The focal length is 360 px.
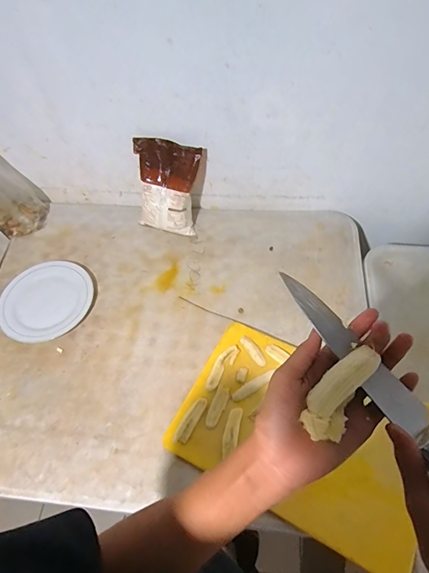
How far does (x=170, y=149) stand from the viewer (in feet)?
2.837

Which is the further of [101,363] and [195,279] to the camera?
[195,279]

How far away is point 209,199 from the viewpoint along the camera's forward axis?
3.291 feet

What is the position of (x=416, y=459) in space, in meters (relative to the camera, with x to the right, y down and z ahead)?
(0.166, 0.143, 0.293)

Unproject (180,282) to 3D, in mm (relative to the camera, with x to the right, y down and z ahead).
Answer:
(-86, -9, 898)

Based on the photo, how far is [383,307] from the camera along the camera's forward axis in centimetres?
83.5

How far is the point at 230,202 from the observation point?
100.9 centimetres

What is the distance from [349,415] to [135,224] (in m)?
0.825

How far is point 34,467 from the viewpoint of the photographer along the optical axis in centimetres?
66.9

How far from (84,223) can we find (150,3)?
1.856 feet

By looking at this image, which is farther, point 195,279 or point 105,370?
point 195,279

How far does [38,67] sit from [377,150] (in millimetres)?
787

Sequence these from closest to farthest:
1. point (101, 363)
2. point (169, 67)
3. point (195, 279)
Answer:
point (169, 67), point (101, 363), point (195, 279)

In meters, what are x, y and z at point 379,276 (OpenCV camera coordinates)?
(0.397, -0.025, 0.861)

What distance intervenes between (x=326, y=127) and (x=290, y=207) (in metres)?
0.226

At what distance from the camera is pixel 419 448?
29.5 cm

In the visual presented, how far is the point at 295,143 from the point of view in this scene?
84.6 cm

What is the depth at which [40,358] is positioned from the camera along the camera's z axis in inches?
31.31

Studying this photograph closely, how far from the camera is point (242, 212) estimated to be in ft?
3.379

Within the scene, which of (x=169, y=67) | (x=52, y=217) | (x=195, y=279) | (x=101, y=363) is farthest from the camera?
(x=52, y=217)

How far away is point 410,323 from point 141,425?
640mm

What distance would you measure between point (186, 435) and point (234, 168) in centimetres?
63.9

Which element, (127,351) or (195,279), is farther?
(195,279)
